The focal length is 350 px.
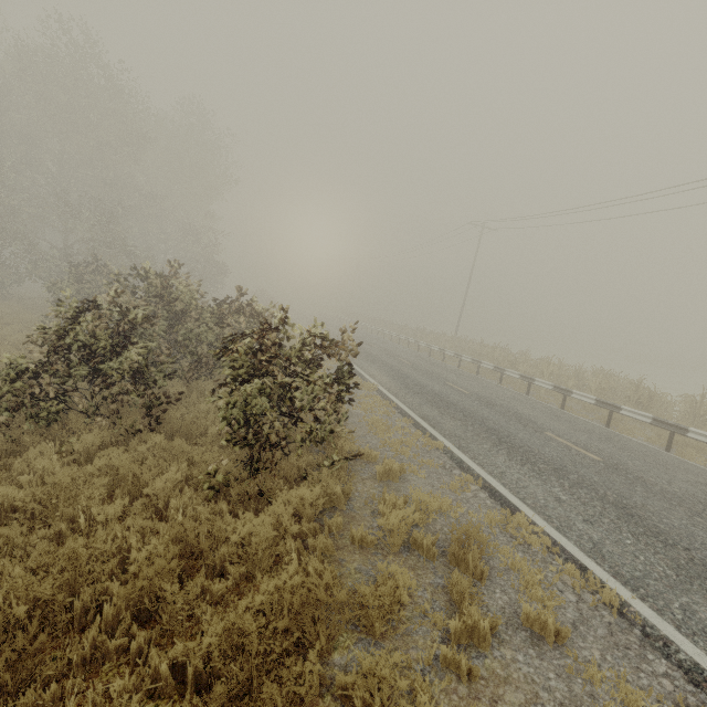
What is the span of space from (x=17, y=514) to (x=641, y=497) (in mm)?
10060

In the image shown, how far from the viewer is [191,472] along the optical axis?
237 inches

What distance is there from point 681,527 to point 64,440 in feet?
36.0

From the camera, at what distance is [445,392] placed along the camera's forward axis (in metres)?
13.9

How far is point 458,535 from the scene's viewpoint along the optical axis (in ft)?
15.2

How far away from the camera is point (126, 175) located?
1048 inches

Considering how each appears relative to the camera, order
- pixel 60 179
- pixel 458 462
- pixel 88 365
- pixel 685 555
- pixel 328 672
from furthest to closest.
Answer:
1. pixel 60 179
2. pixel 458 462
3. pixel 88 365
4. pixel 685 555
5. pixel 328 672

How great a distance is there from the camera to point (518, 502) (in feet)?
20.8

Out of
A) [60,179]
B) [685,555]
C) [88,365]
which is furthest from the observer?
[60,179]

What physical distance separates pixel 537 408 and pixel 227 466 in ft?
39.7

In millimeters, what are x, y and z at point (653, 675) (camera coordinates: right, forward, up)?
(3014, 3553, -3236)

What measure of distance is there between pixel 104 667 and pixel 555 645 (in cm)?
439

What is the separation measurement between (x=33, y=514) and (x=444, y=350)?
22.0m

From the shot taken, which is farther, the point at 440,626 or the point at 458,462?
the point at 458,462

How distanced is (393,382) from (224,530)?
35.3 ft

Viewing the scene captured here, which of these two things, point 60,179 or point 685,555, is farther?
point 60,179

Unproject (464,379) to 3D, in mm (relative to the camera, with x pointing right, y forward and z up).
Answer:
(5501, 17516, -1286)

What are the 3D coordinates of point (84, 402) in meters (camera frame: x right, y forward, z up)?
(-4.95, 6.50, -0.90)

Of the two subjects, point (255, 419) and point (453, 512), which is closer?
point (255, 419)

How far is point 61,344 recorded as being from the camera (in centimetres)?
617

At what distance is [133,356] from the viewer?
6570mm

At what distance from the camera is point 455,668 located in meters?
3.31

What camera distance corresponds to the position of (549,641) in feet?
12.2
